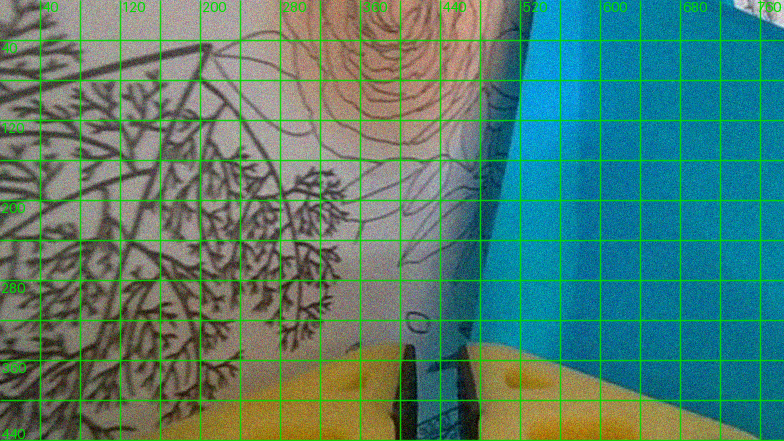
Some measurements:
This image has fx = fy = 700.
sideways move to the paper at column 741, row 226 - 46 mm to the right
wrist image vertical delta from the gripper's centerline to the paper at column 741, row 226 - 11 mm up
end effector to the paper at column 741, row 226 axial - 19 mm
